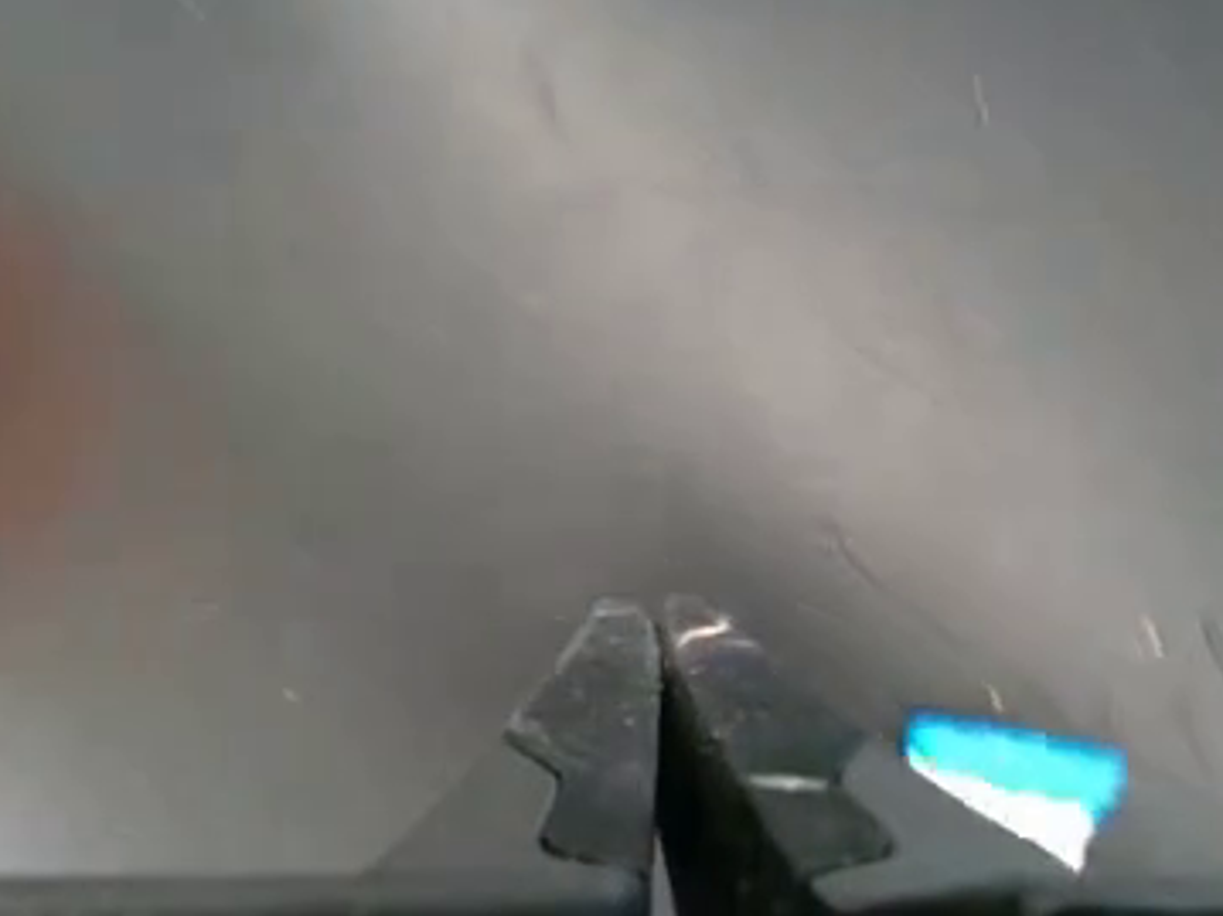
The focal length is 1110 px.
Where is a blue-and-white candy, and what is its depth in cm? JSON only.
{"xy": [1020, 778], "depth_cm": 18.5}
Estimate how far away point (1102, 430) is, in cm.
18.8
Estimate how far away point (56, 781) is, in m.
0.21
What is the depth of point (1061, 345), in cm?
19.0
